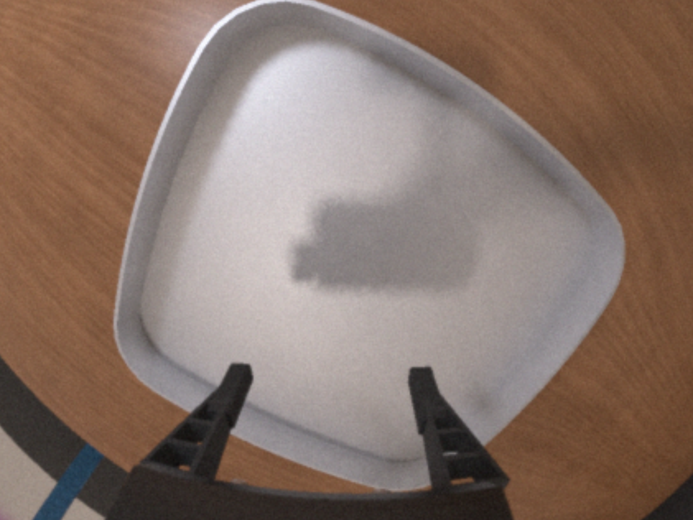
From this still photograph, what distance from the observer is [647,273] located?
181 millimetres

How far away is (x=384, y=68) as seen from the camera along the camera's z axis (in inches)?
6.05

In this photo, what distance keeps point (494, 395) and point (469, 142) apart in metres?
0.194

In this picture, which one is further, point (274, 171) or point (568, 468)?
point (568, 468)

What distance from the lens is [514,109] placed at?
158 millimetres

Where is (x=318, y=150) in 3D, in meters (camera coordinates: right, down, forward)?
(-0.016, -0.063, 0.170)

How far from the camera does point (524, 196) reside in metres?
0.171

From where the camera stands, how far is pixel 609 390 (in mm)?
219

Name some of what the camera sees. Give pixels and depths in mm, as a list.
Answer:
- tray [354, 244]: 185 mm

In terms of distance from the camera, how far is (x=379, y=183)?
17.4 centimetres

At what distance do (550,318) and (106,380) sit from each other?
1.383ft

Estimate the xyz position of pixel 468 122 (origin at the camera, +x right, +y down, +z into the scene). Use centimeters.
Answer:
(7.1, -8.2, 16.0)

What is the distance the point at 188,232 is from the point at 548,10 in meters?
0.294

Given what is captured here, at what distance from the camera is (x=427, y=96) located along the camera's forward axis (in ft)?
0.516

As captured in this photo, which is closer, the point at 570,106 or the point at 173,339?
the point at 570,106

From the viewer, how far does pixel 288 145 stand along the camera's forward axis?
169mm

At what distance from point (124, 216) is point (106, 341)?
131 mm
